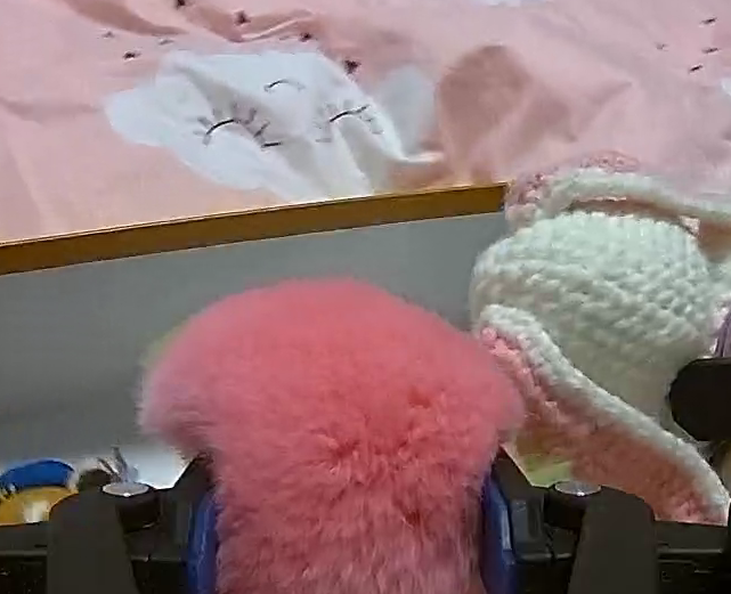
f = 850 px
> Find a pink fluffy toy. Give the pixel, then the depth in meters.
column 342, row 461, 0.107m
